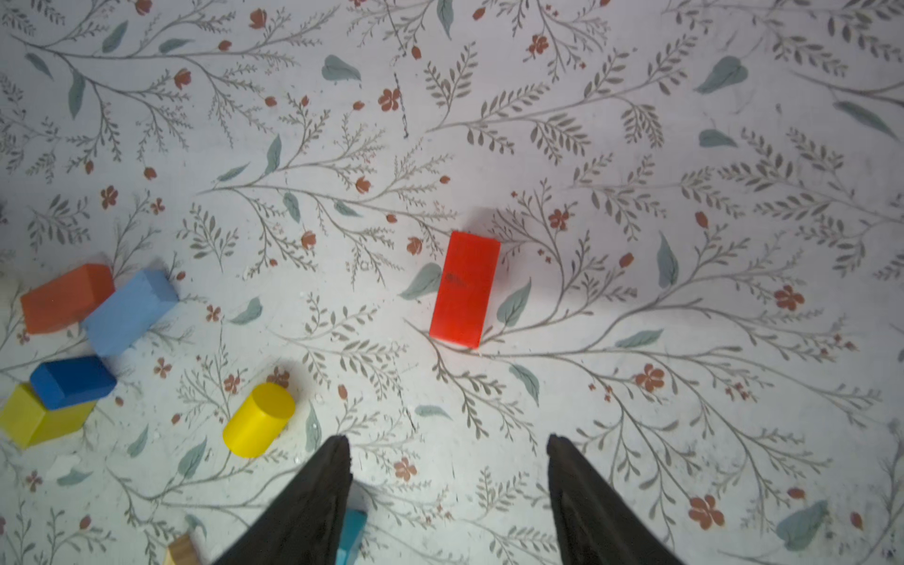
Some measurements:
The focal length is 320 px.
Is the yellow cylinder near (255, 424) farther from the left or right edge of the photo? Answer: right
Which way does the yellow cylinder near (255, 424) travel if it's shoved inward, toward the photo's middle, left or right? Answer: right
The blue cube near (120, 320) should sit in the middle of the final image. Trimming is not allowed, only adding canvas: which side, right or left? Answer: left
